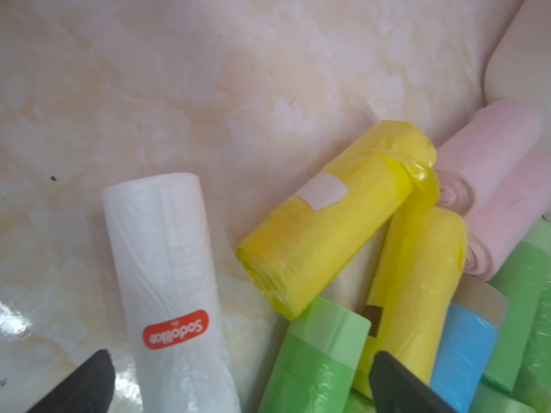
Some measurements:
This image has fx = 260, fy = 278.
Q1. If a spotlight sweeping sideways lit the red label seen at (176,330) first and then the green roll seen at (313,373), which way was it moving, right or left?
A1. right

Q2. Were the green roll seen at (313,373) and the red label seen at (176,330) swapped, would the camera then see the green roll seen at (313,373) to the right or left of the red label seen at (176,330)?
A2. left

